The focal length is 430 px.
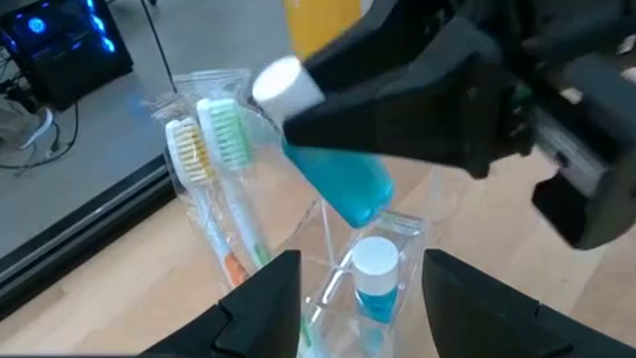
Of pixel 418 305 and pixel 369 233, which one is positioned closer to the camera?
pixel 418 305

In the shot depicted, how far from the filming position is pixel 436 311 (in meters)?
0.096

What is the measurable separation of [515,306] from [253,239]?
0.145 m

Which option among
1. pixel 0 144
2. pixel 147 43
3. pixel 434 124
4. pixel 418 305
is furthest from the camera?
pixel 147 43

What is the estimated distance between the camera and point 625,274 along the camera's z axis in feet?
0.934

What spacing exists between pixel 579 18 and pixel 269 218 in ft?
0.847

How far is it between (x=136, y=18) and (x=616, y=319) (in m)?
3.158

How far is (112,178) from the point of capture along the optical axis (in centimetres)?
174.3

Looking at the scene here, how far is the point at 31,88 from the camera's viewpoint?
2.168 m

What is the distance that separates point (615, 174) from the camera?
0.113m

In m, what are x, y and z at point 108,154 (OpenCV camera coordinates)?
(-0.903, -0.106, 1.865)

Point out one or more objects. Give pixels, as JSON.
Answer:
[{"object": "clear holder", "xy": [356, 318]}]

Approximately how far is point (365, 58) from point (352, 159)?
4.6 cm

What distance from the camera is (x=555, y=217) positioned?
0.145 meters

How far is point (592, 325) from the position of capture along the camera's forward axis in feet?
0.862

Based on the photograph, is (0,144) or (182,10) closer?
(0,144)

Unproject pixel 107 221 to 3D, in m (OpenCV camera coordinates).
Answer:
(-0.173, 0.035, 0.353)

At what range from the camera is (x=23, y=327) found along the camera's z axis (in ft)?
1.010
